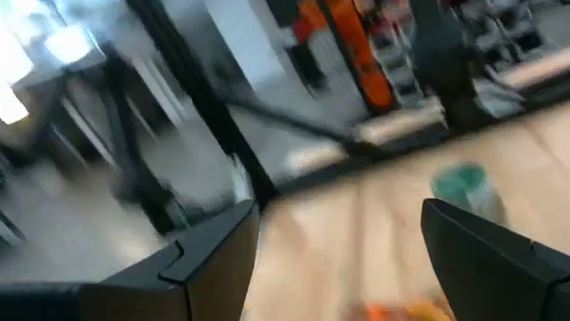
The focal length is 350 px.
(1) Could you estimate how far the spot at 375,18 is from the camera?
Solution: Approximately 2.158 m
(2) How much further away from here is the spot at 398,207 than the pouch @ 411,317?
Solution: Approximately 0.165 m
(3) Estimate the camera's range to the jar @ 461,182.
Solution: Approximately 0.265 m
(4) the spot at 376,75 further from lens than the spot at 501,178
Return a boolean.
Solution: True
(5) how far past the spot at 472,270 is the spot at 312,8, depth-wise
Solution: Approximately 2.381 m
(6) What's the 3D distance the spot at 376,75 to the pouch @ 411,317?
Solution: Approximately 2.356 m
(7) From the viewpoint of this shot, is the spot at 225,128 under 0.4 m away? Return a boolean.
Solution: False
